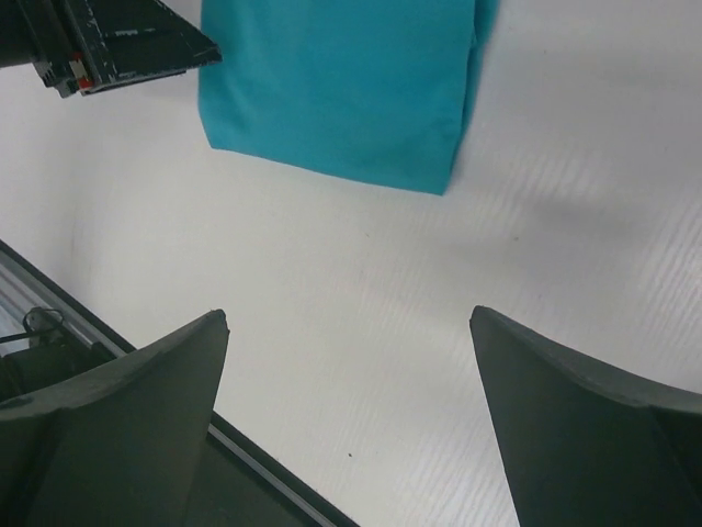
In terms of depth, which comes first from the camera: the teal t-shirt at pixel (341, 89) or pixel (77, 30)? pixel (77, 30)
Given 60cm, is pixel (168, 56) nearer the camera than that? yes
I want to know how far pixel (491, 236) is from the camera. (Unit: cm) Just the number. 25.7
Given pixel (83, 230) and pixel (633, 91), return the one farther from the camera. pixel (83, 230)
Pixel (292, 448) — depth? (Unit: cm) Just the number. 37.0
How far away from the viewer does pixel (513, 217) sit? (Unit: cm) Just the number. 25.0
